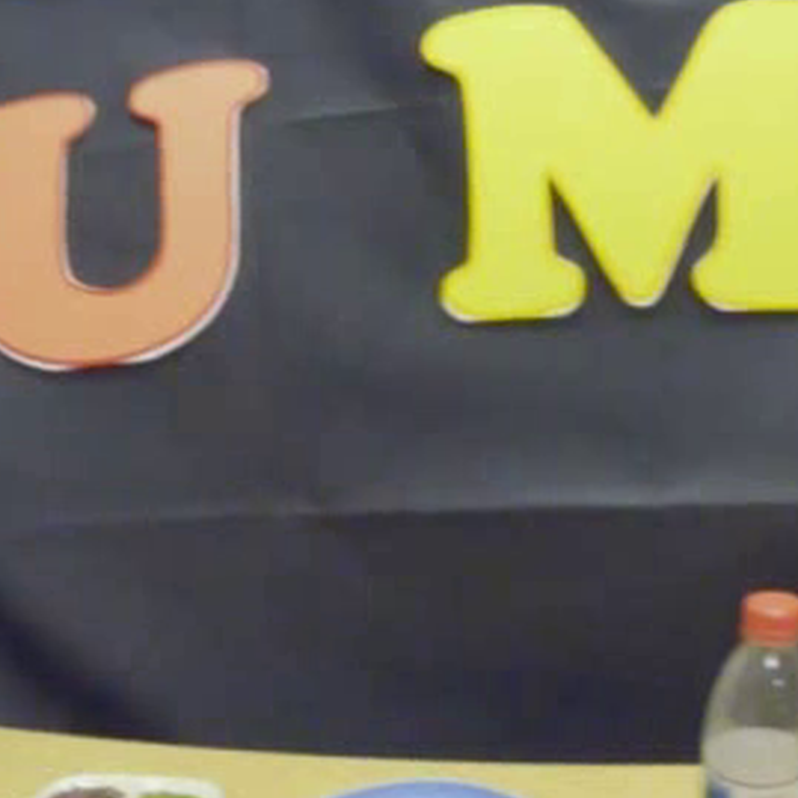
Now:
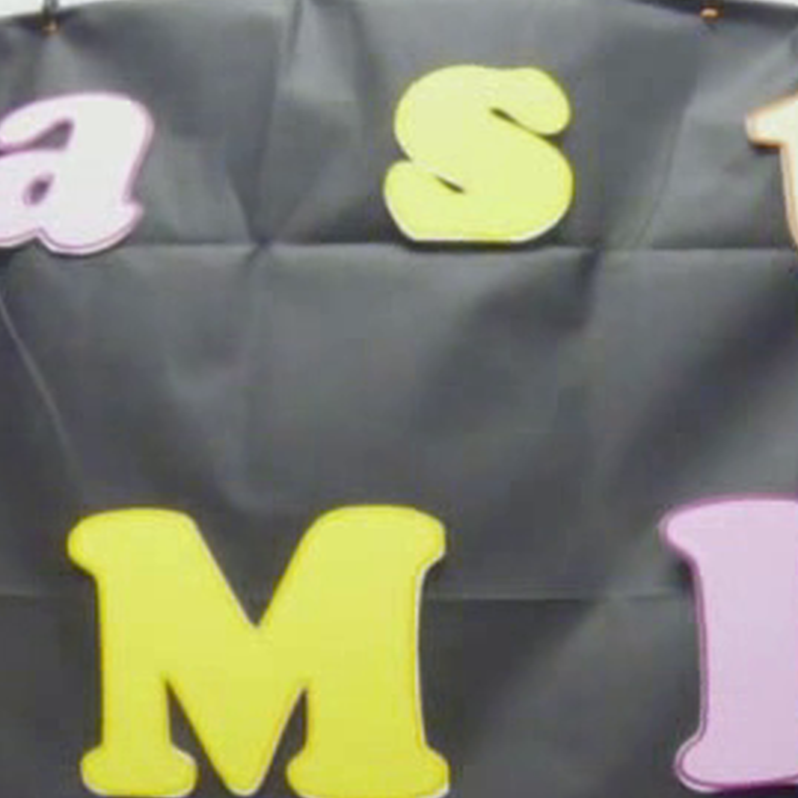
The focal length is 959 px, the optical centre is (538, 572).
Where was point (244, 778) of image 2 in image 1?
[643, 285]
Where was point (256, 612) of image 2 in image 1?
[655, 101]
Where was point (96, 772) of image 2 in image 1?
[461, 295]
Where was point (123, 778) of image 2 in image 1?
[494, 298]
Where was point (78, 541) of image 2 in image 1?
[434, 43]
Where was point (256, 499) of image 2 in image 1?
out of view
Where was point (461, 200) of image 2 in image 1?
out of view
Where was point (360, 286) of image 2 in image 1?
out of view
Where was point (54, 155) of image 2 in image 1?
out of view
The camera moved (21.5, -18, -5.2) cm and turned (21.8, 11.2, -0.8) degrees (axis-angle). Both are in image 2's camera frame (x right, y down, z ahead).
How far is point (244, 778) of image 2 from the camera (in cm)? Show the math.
Match in image 1: (643, 285)
Lens distortion: too large to triangulate
Depth by eye ≈ 83.3 cm
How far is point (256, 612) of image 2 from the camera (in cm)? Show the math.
Match in image 1: (655, 101)
Lens distortion: too large to triangulate
Depth by eye ≈ 85.0 cm
